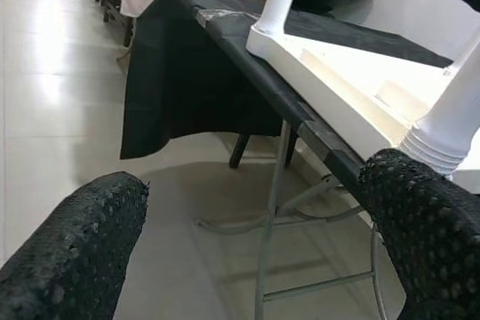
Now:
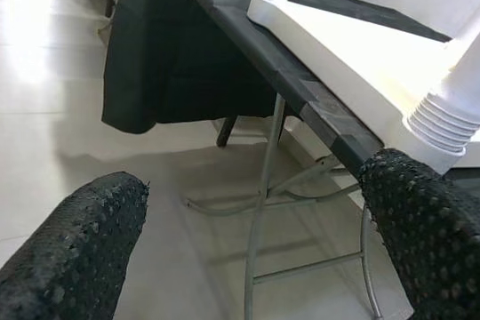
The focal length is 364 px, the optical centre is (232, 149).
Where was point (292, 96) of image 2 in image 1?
[291, 116]
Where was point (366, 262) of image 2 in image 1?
[377, 281]
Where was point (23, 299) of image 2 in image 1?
on the gripper
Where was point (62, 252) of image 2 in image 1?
on the gripper
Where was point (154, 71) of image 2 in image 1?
[168, 96]
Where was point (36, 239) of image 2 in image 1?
on the gripper
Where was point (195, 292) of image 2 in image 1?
[206, 309]
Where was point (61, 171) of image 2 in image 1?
hidden
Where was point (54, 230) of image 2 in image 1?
on the gripper
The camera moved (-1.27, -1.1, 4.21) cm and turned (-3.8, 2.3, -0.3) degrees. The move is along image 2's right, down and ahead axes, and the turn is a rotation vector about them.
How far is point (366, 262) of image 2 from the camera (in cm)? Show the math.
Same point in image 1: (377, 281)
Lens distortion: small
With the camera's turn undone = (377, 281) rotated by (3.8, -2.3, 0.3) degrees = (357, 253)
Disparity in x = 357 - 366 = -9 px, too small to triangulate
Depth by eye ≈ 108.5 cm
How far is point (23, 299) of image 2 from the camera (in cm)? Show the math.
Same point in image 1: it moves with the camera, so can't triangulate
Depth by eye ≈ 5.7 cm
